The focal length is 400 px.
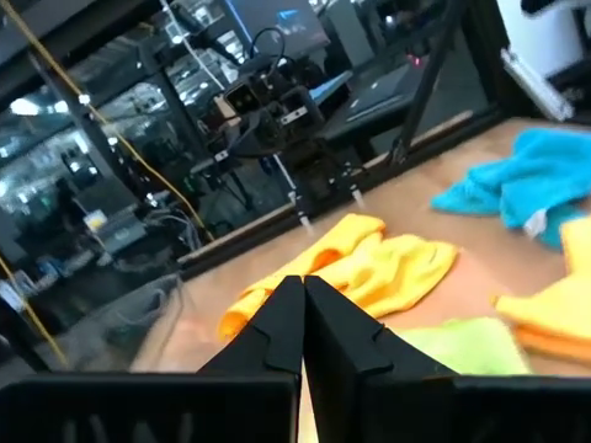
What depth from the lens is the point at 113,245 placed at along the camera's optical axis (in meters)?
2.199

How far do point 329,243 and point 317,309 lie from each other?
0.439 m

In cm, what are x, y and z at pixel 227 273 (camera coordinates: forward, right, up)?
(74.4, -13.0, -9.9)

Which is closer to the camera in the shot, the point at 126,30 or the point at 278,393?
the point at 278,393

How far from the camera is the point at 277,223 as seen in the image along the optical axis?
31.82 inches

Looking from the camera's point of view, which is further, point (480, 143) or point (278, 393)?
point (480, 143)

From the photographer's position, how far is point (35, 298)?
2.327m

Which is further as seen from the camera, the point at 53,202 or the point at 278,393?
the point at 53,202

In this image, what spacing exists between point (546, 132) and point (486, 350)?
31.7 centimetres

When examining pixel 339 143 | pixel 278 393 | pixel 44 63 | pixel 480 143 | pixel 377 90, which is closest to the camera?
pixel 278 393

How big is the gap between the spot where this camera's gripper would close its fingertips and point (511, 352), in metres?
0.218

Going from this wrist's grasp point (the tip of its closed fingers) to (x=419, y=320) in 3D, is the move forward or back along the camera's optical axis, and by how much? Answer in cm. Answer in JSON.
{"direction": "forward", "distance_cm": 26.9}

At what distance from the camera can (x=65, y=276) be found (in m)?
2.303

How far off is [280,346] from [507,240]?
41.8 cm

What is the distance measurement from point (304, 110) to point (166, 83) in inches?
41.65

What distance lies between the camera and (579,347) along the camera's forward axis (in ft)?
0.878

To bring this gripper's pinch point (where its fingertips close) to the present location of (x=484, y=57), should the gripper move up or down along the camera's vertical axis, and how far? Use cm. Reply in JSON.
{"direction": "up", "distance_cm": 30.2}

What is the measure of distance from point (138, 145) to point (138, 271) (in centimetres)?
104.2

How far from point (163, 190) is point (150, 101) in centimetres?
69.7

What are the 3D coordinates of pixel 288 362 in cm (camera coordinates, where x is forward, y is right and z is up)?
(6.0, -0.1, -2.1)

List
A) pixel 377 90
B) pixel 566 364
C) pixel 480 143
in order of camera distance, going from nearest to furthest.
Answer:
pixel 566 364 < pixel 480 143 < pixel 377 90

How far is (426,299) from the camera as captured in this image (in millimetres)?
399

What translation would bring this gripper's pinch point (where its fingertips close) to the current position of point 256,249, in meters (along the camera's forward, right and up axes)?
(0.671, -0.080, -0.034)

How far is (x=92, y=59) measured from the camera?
9.507ft

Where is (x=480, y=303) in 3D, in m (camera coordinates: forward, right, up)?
(0.360, 0.162, -0.072)

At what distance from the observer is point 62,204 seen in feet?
9.936

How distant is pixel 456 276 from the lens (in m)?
0.409
